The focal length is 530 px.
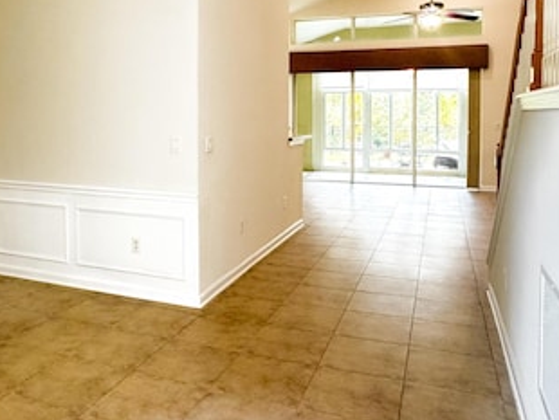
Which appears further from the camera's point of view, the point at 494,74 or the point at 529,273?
the point at 494,74

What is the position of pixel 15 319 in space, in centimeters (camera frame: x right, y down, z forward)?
(-189, 77, 374)

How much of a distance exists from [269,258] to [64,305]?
6.75 feet

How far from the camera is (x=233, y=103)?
173 inches

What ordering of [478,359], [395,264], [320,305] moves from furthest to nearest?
[395,264] → [320,305] → [478,359]

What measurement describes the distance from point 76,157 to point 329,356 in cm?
244

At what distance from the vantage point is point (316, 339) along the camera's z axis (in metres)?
3.66

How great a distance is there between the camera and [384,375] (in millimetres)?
3252

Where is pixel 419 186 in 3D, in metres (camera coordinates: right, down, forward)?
(2.56, -0.52, 10.49)

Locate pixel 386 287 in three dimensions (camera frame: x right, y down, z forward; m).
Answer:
(0.85, 0.60, 4.70)

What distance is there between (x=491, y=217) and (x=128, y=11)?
19.1ft

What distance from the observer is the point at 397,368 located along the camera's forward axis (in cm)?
334

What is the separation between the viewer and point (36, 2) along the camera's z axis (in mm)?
4057

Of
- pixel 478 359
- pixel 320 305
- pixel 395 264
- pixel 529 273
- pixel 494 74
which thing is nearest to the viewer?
pixel 529 273

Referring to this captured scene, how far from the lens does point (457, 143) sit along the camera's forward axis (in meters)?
10.5

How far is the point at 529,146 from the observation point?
9.29 feet

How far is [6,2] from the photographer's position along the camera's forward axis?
4.18 metres

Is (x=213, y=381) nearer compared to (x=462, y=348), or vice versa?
(x=213, y=381)

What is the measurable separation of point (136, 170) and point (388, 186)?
7.18 meters

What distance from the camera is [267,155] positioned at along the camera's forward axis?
5327mm

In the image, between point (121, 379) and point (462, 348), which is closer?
point (121, 379)

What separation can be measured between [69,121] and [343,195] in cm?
590

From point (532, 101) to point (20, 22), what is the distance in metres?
3.91
